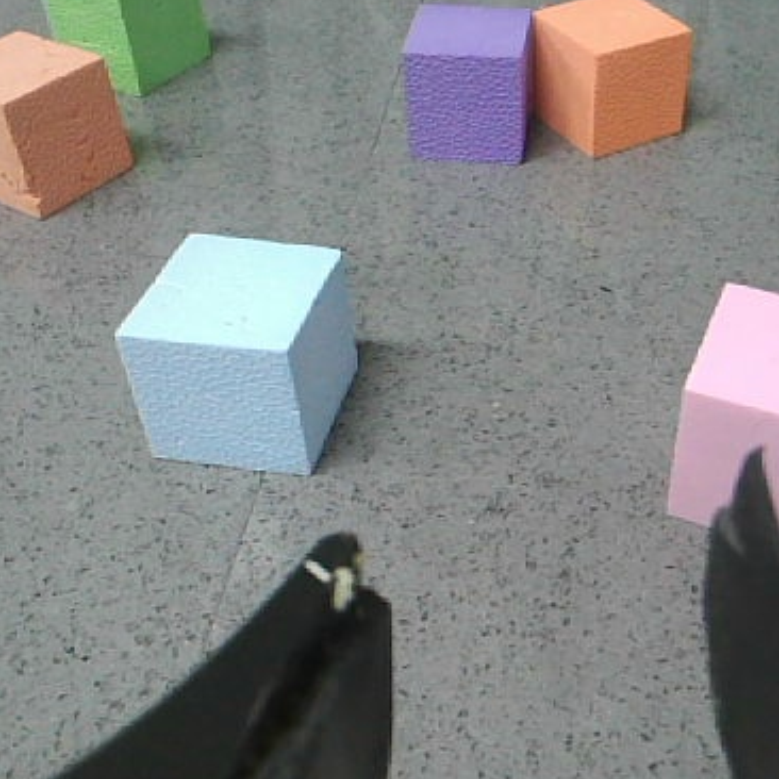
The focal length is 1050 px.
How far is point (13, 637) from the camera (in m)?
0.324
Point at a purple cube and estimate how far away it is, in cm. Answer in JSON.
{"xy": [467, 54], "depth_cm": 51.1}
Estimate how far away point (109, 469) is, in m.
0.379
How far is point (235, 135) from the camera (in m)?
0.571
